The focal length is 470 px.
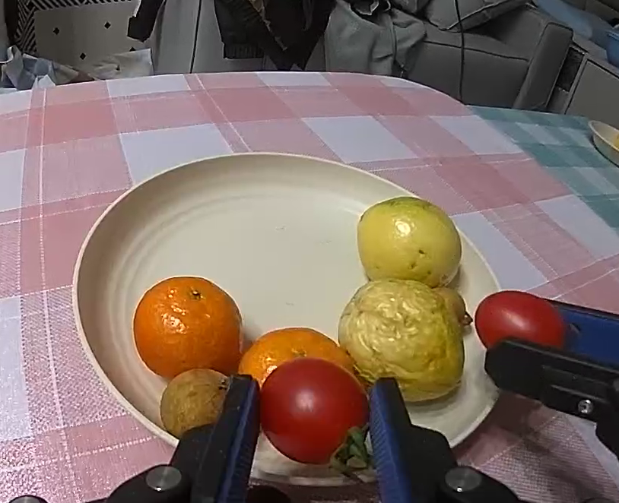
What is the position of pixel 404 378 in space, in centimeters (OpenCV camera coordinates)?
(3.4, 4.5, 16.1)

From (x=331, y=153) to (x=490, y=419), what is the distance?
0.23m

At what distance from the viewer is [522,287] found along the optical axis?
26.9 centimetres

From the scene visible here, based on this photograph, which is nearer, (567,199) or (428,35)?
(567,199)

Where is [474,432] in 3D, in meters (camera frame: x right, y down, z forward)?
(0.072, 0.078, 0.184)

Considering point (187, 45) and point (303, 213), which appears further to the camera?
point (187, 45)

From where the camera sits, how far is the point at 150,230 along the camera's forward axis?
23.1cm

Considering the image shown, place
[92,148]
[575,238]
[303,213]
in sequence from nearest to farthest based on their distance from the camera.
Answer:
[303,213]
[92,148]
[575,238]

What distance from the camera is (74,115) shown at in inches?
13.07

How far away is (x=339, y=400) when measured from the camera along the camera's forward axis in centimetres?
11.7

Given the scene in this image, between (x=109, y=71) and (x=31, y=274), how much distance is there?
1.53 m

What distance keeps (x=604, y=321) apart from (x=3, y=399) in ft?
0.77

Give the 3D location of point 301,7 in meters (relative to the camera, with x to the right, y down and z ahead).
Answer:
(-0.019, -0.542, 0.940)

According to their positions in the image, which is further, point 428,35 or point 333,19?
point 428,35

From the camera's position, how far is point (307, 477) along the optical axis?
13.1 cm

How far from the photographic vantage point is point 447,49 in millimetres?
1276

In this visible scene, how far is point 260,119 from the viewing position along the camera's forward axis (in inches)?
14.61

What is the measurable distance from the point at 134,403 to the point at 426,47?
1322 mm

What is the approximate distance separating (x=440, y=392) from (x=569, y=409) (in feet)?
0.19

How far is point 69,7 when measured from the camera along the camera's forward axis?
1.31 meters

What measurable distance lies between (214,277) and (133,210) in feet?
0.18

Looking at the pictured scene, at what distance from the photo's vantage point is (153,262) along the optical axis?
0.720ft

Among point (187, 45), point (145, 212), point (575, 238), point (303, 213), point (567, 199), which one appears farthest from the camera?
point (187, 45)
